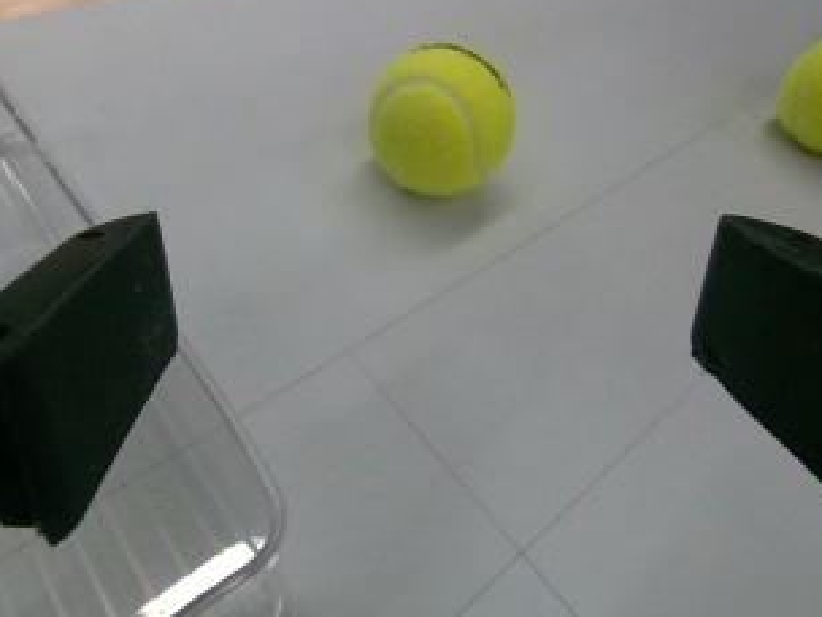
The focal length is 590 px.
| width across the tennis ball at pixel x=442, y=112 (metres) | 0.061 |
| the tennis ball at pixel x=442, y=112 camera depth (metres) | 0.234 |
